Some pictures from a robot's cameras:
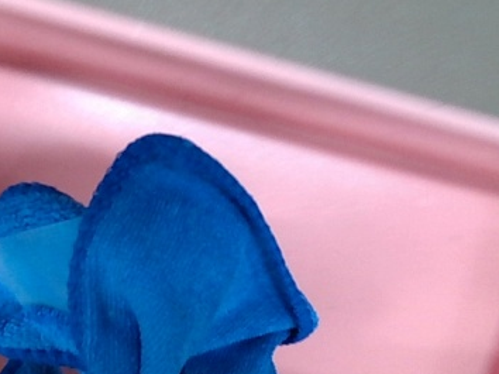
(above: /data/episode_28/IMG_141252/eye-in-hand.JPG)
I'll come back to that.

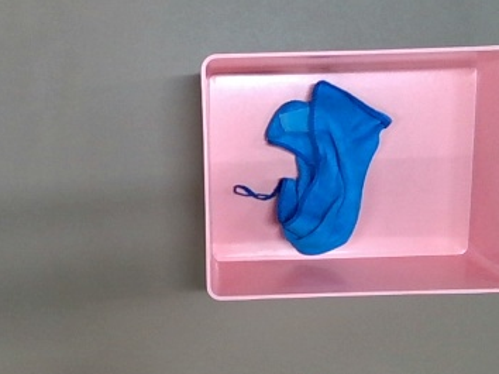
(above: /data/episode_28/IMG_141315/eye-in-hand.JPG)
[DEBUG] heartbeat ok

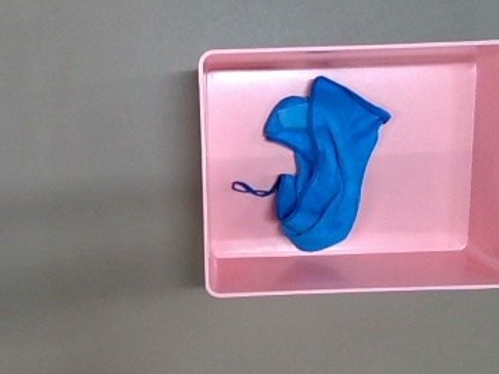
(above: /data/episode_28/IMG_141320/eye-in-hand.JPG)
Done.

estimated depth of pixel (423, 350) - 693 mm.
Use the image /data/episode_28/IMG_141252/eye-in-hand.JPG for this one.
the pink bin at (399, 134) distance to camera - 243 mm.
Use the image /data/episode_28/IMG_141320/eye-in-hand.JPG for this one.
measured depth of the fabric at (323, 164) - 616 mm.
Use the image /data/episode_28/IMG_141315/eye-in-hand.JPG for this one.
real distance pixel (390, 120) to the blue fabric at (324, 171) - 91 mm.
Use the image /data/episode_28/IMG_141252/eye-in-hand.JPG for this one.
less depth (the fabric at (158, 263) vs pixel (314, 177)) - The fabric at (158, 263).
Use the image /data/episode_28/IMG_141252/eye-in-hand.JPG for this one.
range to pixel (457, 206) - 256 mm.
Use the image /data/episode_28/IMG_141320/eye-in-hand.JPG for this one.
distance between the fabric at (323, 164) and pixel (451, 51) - 171 mm.
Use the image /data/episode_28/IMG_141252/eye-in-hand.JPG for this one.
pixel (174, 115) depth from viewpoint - 225 mm.
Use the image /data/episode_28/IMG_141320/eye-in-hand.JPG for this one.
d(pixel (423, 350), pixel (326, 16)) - 414 mm.
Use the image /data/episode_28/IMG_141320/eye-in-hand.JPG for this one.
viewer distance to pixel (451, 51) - 589 mm.
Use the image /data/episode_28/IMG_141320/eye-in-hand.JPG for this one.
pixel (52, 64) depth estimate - 590 mm.
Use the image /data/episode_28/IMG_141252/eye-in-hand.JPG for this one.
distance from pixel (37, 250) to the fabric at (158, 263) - 39 mm.
